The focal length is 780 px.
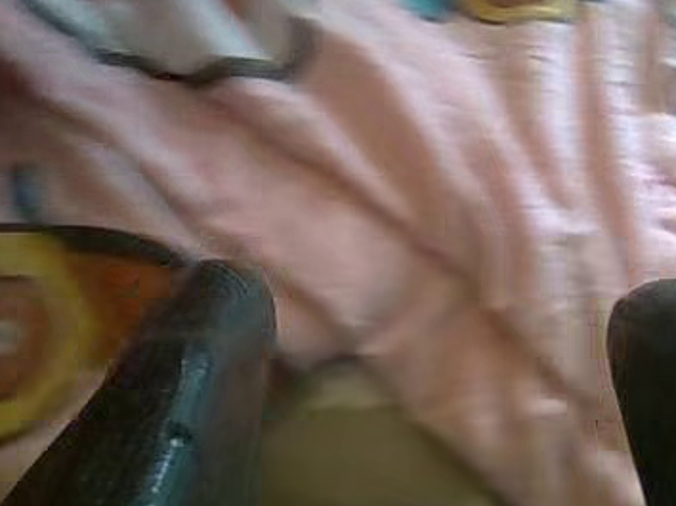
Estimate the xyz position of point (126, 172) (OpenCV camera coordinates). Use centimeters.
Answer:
(-8.2, -3.1, 30.2)

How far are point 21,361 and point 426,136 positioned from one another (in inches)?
7.37

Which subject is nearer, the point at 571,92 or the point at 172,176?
the point at 172,176

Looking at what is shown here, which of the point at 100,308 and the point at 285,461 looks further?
the point at 285,461

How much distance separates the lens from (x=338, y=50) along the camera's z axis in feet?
1.168

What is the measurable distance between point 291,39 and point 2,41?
0.394 ft

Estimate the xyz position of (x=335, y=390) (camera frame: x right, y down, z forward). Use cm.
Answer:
(-0.2, 5.8, 32.3)

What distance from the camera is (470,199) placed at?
329mm

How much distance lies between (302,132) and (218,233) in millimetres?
60

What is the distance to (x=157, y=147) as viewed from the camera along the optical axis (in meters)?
0.310

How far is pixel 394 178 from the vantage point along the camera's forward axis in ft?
1.080

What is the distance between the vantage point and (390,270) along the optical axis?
318 millimetres

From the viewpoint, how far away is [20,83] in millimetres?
307

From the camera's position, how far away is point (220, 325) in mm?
81

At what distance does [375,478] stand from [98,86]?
0.199m

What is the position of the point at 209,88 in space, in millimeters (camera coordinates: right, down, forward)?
(-55, -70, 329)

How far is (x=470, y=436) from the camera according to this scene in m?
0.309

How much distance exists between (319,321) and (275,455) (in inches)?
2.81

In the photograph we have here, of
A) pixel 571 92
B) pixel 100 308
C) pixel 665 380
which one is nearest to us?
pixel 665 380

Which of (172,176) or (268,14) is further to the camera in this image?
(268,14)

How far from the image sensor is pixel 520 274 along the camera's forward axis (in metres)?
0.319

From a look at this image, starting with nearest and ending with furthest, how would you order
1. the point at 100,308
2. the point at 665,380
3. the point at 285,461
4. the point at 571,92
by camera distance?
the point at 665,380 → the point at 100,308 → the point at 285,461 → the point at 571,92
